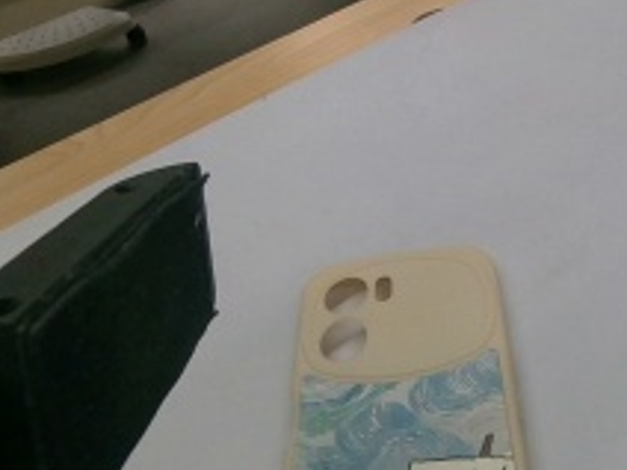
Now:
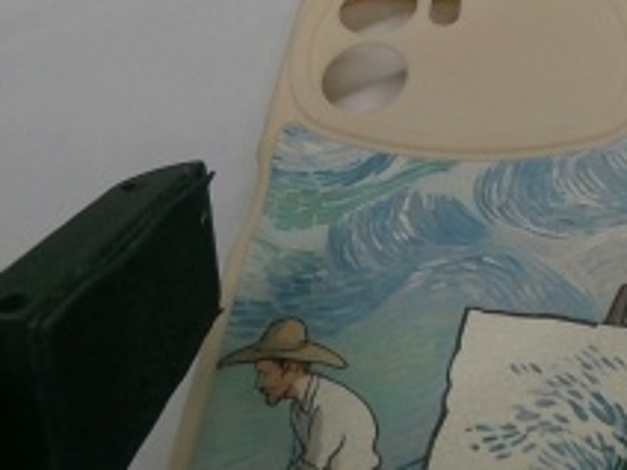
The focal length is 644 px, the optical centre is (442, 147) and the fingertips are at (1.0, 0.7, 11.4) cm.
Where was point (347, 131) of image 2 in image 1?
[337, 374]
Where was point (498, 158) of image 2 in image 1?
[419, 375]
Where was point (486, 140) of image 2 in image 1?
[412, 366]
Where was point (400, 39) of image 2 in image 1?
[360, 313]
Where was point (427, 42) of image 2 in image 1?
[375, 312]
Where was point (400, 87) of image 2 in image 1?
[364, 342]
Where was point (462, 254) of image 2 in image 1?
[405, 433]
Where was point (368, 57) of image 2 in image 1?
[344, 328]
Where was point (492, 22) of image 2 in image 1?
[409, 293]
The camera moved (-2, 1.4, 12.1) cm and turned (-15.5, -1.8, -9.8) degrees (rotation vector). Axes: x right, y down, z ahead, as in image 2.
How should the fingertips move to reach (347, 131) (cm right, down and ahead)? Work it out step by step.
Match in image 1: (337, 374)
Lens distortion: too large to triangulate
Depth by eye ≈ 12.8 cm
Right of the camera = (x - centre x) × depth / focal length = (347 - 442) × 12.8 / 644 = -1.9 cm
Down from the camera = (y - centre y) × depth / focal length = (131 - 147) × 12.8 / 644 = -0.3 cm
Offset = (right, down, depth) - fingertips = (-1.9, -0.3, 12.8) - (1.0, 0.7, 11.4) = (-2.9, -1.0, 1.4) cm
Is that point where the fingertips would close? no
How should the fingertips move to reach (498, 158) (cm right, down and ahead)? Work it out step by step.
Match in image 1: (419, 375)
Lens distortion: small
With the camera's turn undone = (419, 375) rotated by (15.5, 1.8, 9.8) degrees = (418, 188)
Shift in x = 418 - 498 = -80 px
Pixels from centre = 418 - 442 = -24 px
Depth = (focal length × move right - pixels from centre × move ahead) / shift = (644 × (-2) - (-24) × 12.1) / (-80) = (-1288 - (-290.4)) / (-80) = -997.6 / (-80) = 12.5 cm
Right of the camera = (x - centre x) × depth / focal length = (498 - 442) × 12.5 / 644 = 1.1 cm
Down from the camera = (y - centre y) × depth / focal length = (158 - 147) × 12.5 / 644 = 0.2 cm
Offset = (right, down, depth) - fingertips = (1.1, 0.2, 12.5) - (1.0, 0.7, 11.4) = (0.1, -0.5, 1.1) cm
Is that point where the fingertips would close? maybe
